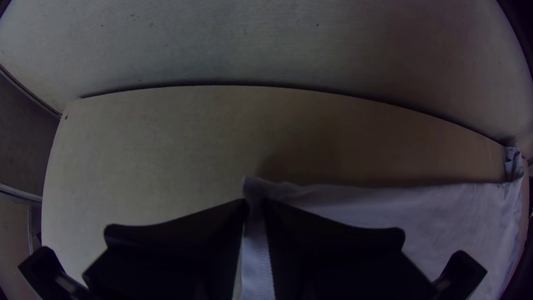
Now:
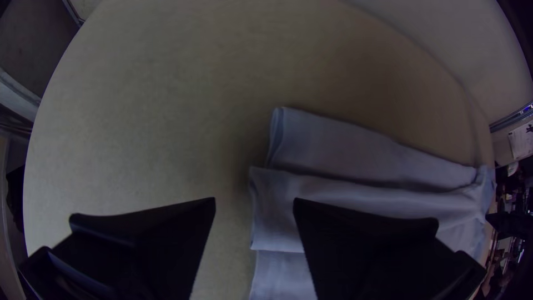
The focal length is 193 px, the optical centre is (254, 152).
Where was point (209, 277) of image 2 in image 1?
out of view
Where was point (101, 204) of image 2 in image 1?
out of view
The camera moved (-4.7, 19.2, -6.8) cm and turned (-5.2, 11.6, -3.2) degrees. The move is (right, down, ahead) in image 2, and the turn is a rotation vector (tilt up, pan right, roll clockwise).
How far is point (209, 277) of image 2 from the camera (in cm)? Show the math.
Match in image 1: out of view, so can't triangulate
Estimated depth: about 12.0 cm
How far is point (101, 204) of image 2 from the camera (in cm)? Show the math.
Match in image 1: out of view, so can't triangulate
Estimated depth: about 12.1 cm
